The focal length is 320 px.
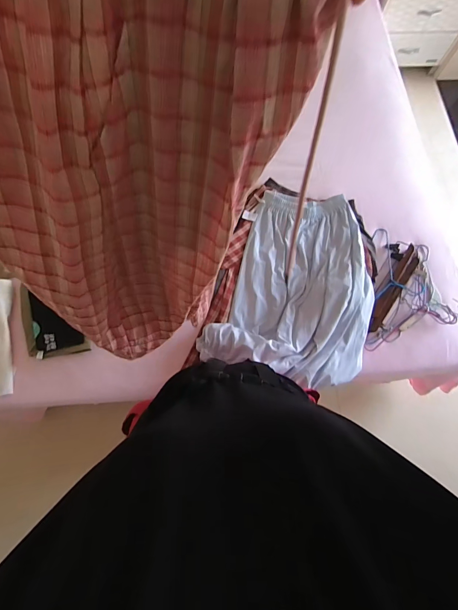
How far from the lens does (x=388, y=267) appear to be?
3.439 feet

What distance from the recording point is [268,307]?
1.00 m

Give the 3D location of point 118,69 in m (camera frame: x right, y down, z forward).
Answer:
(-0.072, -0.154, 0.197)

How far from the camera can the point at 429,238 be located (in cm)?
107.5

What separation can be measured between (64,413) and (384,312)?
1.30 metres

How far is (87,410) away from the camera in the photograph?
1.38 m

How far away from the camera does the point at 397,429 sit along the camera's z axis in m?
1.47

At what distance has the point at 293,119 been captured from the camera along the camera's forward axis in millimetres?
224

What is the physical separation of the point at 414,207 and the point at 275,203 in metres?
0.48

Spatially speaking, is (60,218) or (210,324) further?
(210,324)

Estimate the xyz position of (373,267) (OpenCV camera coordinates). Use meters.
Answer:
(0.469, -0.126, 1.006)

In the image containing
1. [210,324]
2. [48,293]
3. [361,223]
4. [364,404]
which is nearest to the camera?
[48,293]

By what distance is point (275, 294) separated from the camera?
101.7cm

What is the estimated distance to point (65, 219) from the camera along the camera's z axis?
0.28 metres

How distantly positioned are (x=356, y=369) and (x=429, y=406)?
1.994 feet

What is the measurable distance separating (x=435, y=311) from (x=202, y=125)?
3.491ft

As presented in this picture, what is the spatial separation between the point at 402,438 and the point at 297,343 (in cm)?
94.7

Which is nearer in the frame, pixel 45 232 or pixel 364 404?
pixel 45 232

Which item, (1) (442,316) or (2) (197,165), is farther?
(1) (442,316)

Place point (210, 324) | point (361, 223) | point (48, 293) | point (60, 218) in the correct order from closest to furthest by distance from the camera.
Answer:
point (60, 218), point (48, 293), point (210, 324), point (361, 223)

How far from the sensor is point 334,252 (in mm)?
1036

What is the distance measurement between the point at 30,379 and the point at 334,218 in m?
1.08

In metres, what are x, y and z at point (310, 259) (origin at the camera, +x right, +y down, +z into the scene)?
(0.276, -0.156, 1.043)
